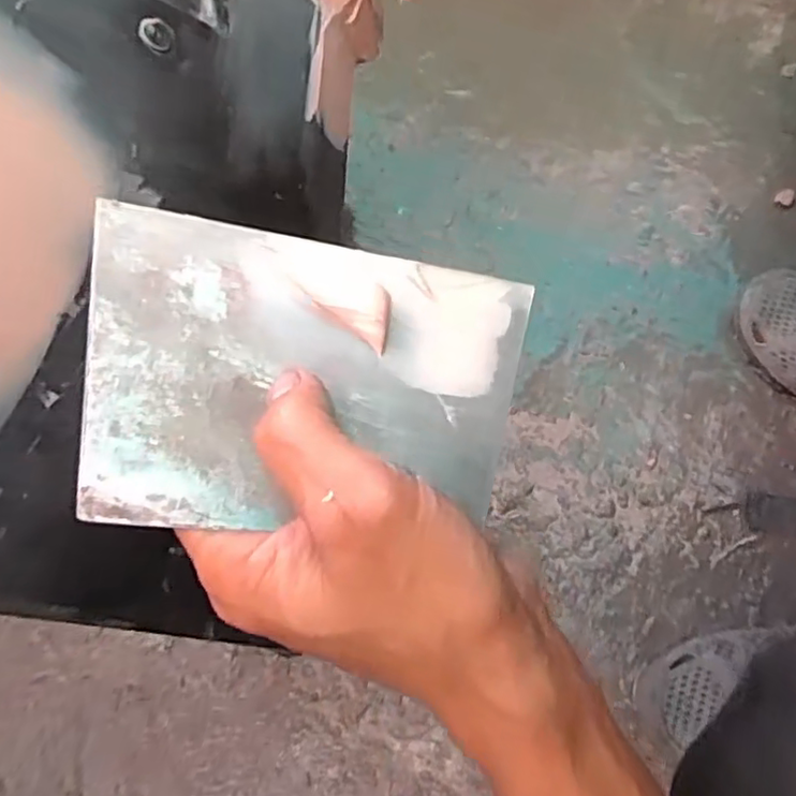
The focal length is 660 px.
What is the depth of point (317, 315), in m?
0.205
